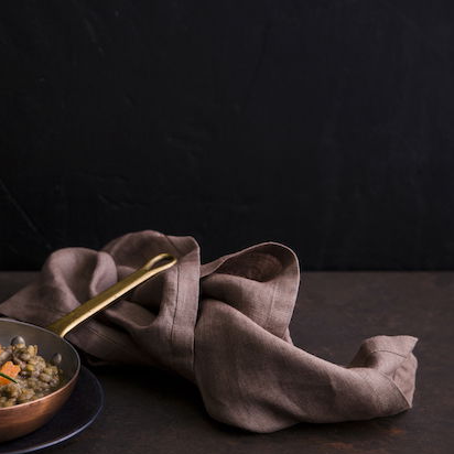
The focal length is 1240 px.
I want to know how far the brown linen napkin is from the camera. (Unit: cm) Answer in a sentence. Answer: From the viewpoint of this photo, the brown linen napkin is 99.6 centimeters away.
